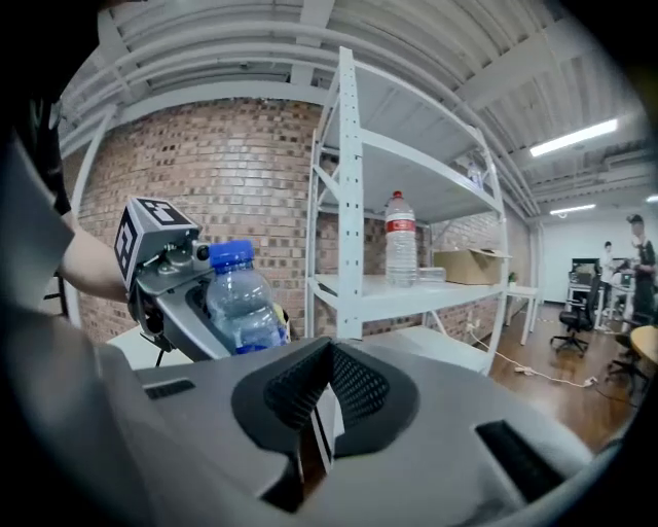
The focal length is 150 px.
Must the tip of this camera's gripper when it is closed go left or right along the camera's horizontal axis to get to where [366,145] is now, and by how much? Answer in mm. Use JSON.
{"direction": "right", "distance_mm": 103}

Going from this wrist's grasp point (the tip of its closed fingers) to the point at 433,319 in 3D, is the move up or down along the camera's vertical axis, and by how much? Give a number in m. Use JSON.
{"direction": "down", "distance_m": 0.479}

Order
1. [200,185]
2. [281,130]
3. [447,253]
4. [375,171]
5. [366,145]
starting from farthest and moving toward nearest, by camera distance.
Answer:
[281,130] > [200,185] > [447,253] > [375,171] > [366,145]

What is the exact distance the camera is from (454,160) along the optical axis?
83.0 cm

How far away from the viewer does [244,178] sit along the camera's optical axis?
32.93 inches

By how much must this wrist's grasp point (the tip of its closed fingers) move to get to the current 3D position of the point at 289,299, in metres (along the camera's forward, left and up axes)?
(0.797, 0.230, -0.190)

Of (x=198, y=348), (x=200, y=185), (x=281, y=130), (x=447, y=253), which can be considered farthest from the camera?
(x=281, y=130)

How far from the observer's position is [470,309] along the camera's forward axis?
137.9 centimetres

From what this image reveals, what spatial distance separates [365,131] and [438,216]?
0.885 m

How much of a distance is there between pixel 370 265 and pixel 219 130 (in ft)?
4.775

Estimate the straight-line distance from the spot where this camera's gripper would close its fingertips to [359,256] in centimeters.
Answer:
23.4

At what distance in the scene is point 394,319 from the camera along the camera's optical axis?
42.75 inches

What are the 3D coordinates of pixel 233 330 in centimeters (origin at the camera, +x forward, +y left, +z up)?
(10.3, 7.3, -5.6)

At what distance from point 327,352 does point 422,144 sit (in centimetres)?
120.7

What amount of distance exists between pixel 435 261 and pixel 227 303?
2.716 ft

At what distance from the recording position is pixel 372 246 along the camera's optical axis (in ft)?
3.448

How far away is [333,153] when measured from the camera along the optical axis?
3.094ft

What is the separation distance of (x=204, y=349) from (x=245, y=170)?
107.3 centimetres

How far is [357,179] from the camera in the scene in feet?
1.057

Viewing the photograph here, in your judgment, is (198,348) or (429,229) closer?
(198,348)

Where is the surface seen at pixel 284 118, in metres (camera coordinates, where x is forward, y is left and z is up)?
(0.891, 0.327, 1.028)

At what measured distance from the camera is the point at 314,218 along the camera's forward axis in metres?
0.880

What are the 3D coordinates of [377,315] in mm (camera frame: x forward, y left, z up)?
(327, -110, -127)

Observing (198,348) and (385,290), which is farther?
(385,290)

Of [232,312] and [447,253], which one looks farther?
[447,253]

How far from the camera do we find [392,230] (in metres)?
0.481

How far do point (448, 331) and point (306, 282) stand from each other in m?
1.537
